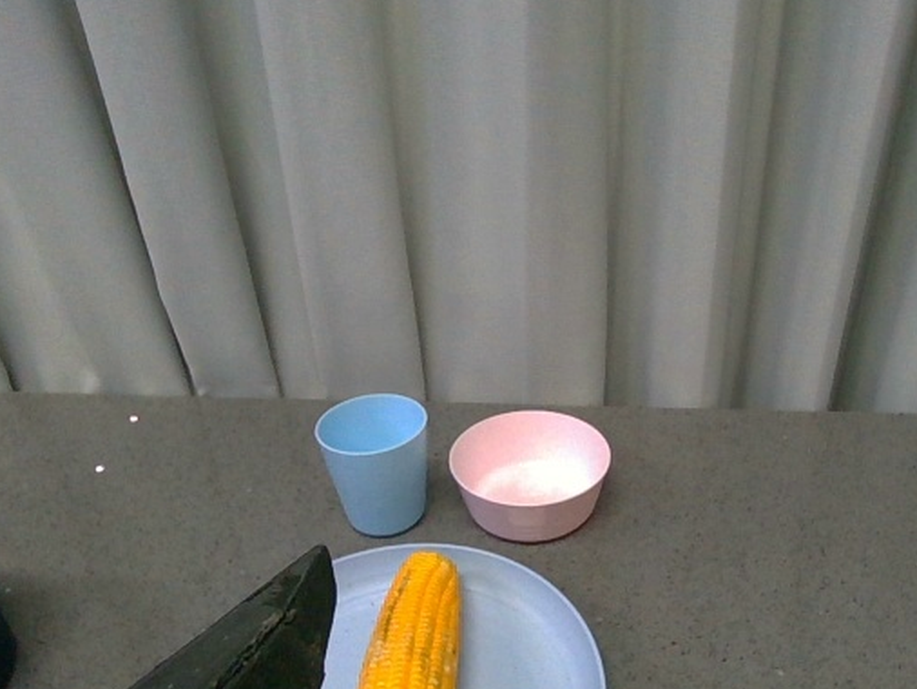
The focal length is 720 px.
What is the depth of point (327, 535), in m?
0.53
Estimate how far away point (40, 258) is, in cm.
62.5
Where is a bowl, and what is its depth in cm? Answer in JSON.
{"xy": [528, 470], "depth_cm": 58.5}
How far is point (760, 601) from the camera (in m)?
0.47
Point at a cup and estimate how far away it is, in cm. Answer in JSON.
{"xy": [390, 452], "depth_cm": 48.2}
